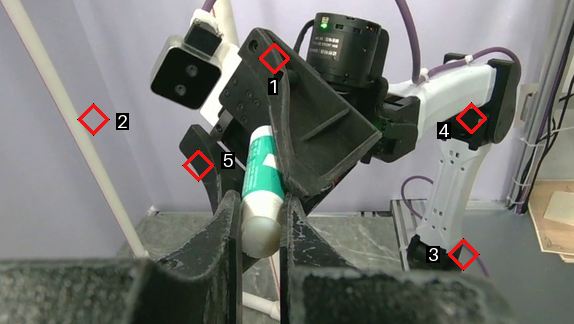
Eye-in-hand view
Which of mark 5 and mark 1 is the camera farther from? Probably mark 5.
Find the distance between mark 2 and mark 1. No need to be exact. roughly 31 in
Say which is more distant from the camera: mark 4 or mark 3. My answer is mark 3.
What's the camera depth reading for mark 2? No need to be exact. About 33 in.
